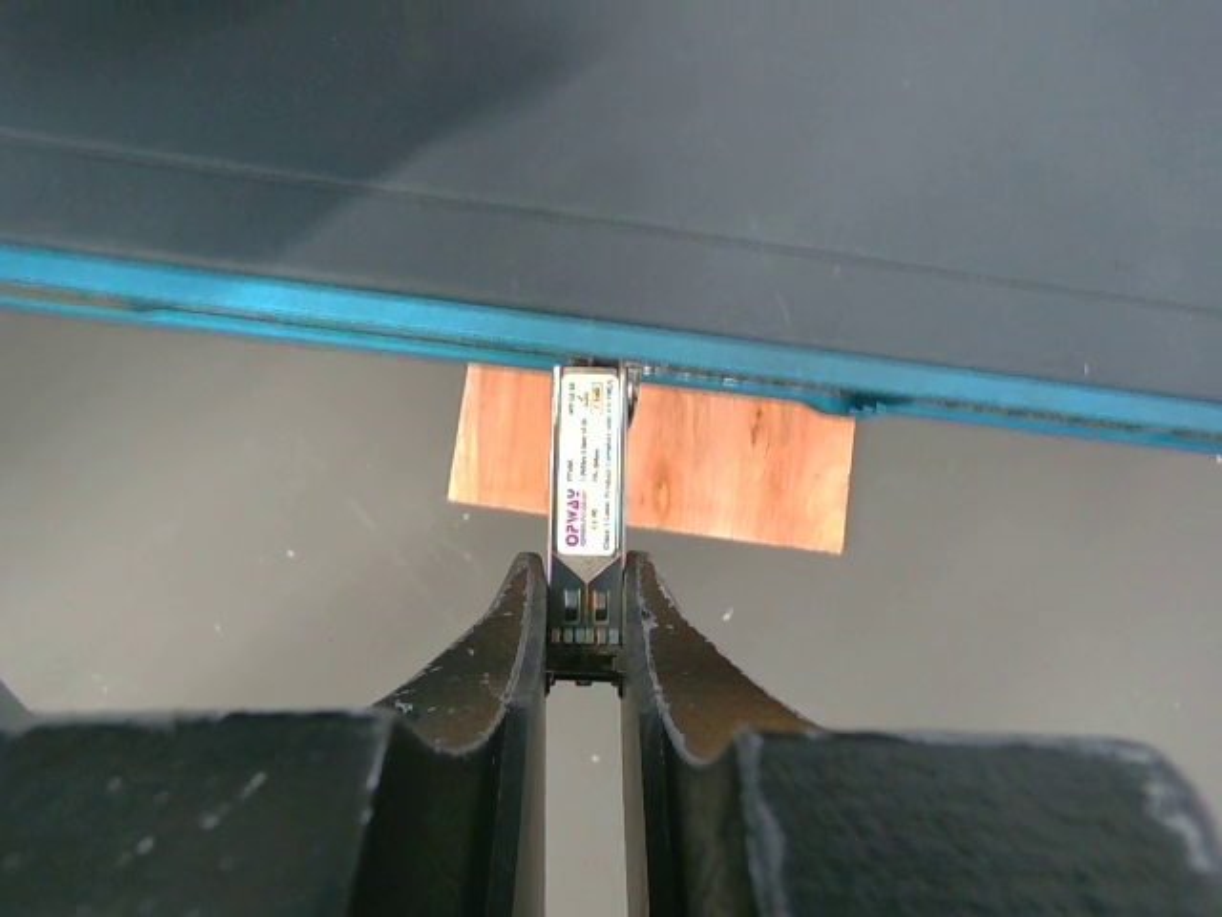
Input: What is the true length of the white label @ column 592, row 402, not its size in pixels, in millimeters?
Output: 31mm
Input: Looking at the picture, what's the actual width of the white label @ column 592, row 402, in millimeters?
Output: 11mm
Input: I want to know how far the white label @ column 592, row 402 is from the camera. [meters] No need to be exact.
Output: 0.13m
